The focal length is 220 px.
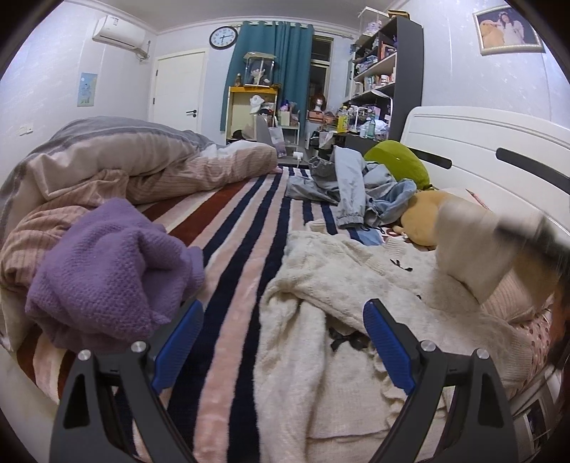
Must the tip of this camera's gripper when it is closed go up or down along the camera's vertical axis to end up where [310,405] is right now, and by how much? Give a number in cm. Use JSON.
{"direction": "down", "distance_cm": 9.9}

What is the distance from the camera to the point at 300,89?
2.39 metres

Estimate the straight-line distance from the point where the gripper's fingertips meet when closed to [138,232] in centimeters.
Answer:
14.5

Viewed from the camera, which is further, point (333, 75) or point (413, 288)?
point (333, 75)

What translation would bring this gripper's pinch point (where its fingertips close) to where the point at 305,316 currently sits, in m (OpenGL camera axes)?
(0.026, -0.057, -0.119)

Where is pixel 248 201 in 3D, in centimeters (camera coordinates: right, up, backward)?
(-12.0, 13.3, -72.2)

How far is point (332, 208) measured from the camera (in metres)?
0.74

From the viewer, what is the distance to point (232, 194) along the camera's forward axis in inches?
30.34

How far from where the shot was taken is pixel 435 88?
0.97m

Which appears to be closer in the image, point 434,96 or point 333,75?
point 434,96

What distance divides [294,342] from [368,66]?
2.49 m

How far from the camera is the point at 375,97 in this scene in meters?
1.71

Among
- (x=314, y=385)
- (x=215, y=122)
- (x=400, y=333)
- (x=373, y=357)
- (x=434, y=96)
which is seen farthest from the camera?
(x=215, y=122)

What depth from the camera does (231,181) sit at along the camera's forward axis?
0.85m

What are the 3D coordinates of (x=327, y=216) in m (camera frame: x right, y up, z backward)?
(0.140, 0.077, -0.682)

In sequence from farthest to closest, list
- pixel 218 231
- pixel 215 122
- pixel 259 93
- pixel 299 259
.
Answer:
pixel 215 122 → pixel 259 93 → pixel 218 231 → pixel 299 259

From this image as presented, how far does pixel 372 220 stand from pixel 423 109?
111.9 cm

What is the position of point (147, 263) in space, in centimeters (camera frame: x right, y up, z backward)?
(-13.8, -2.3, -18.9)

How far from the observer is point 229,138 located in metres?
2.64

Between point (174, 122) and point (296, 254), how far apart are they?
3.37 metres

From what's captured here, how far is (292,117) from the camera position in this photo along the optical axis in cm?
249.8

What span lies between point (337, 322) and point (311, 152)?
2.74 metres

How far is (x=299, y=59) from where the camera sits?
2173mm

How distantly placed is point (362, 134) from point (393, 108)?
0.33 m

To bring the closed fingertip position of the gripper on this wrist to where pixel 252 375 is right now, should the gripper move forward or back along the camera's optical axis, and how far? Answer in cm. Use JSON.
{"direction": "forward", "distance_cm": 7.9}

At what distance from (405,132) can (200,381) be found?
172.0cm

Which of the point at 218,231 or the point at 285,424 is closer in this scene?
the point at 285,424
